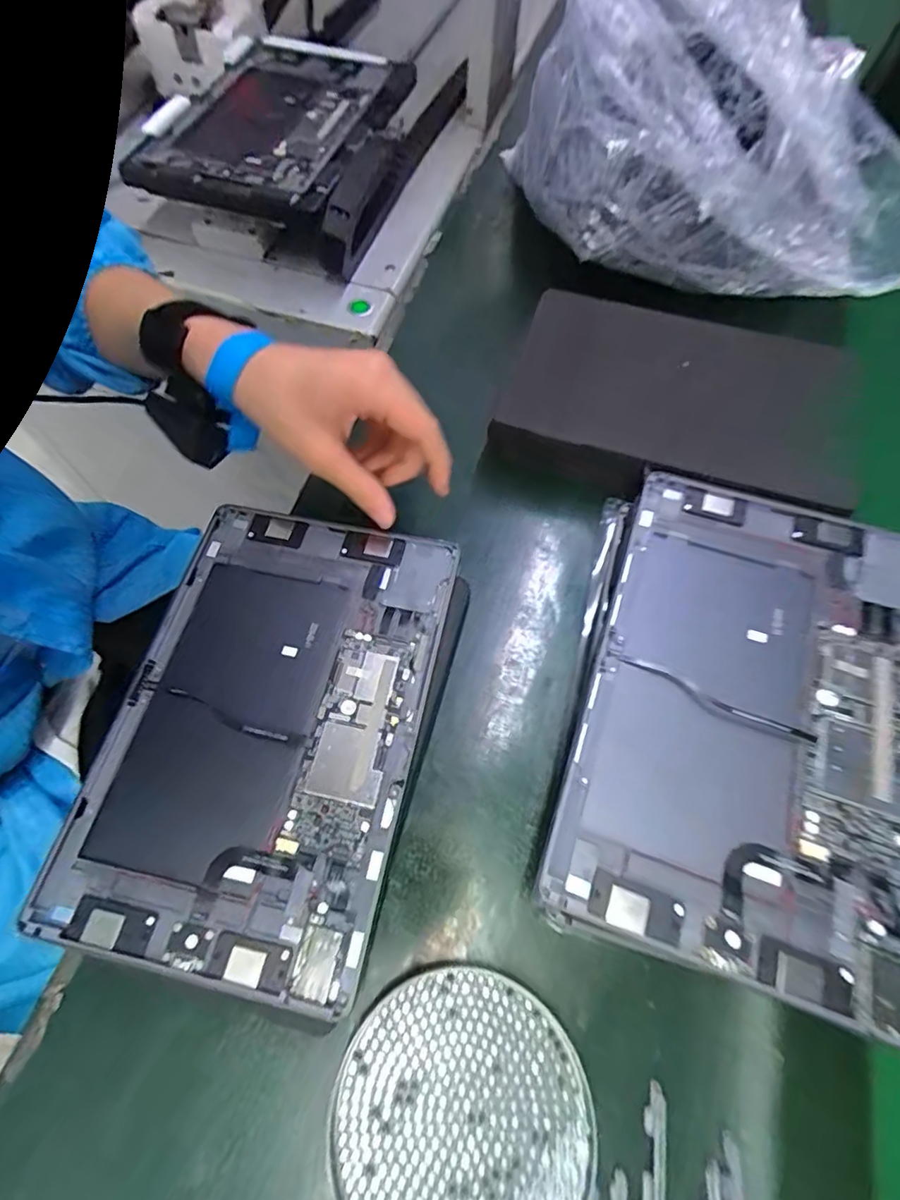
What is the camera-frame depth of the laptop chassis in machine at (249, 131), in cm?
55.0
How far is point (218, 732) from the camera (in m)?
0.311
